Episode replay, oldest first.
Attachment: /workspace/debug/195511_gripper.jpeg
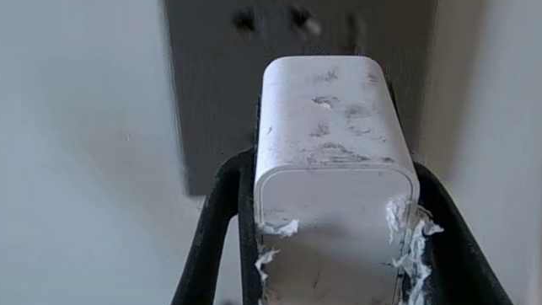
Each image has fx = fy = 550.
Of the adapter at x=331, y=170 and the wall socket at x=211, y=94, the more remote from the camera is the wall socket.
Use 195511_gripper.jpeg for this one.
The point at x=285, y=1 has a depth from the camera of 7 inches.
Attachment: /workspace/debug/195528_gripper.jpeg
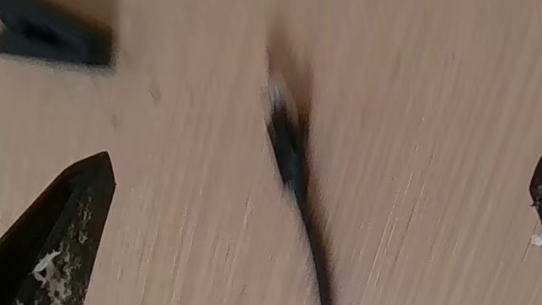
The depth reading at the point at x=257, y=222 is 9 inches.
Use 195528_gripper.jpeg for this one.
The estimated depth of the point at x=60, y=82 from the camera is 10 inches.
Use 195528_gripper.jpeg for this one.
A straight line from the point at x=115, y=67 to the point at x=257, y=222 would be 4 inches long.
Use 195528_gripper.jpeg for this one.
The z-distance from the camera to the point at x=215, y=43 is 9 inches.
